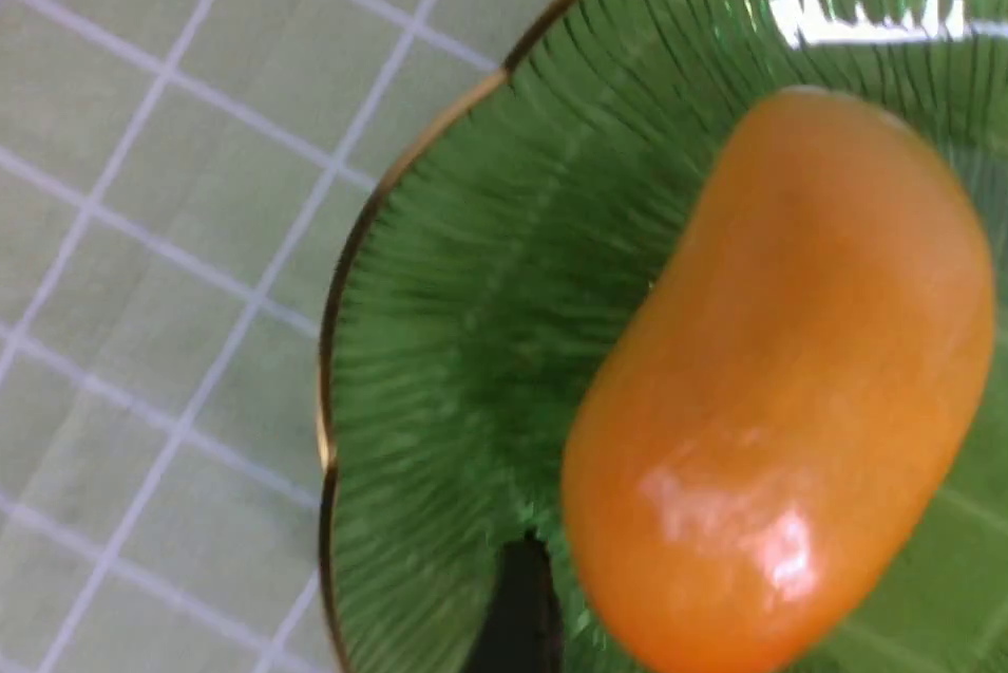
1. Hey, how wide's the mango at (782, 385), in inches?
~2.3 in
2. What's the end-to-end length of the mango at (782, 385), in inches?
~4.0 in
